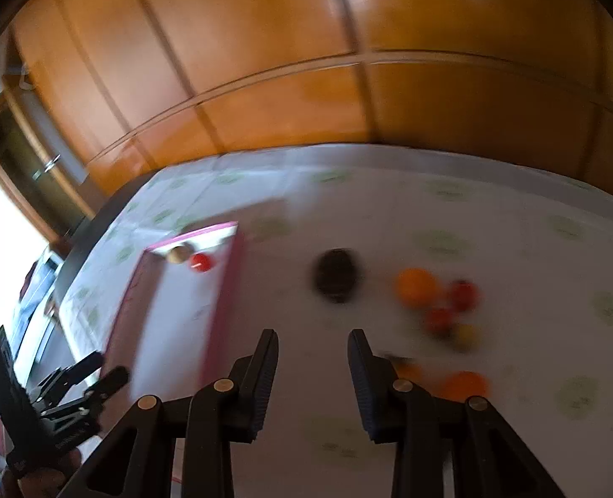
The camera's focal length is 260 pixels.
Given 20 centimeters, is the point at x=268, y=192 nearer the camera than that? no
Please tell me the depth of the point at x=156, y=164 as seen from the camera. 76.7 centimeters
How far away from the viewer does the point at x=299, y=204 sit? 35.7 centimeters
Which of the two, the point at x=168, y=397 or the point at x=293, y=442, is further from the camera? the point at x=168, y=397
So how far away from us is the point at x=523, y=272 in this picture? 20.1 centimeters
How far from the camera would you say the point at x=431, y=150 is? 36.6 centimeters
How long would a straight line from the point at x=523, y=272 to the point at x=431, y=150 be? 24.9 centimeters
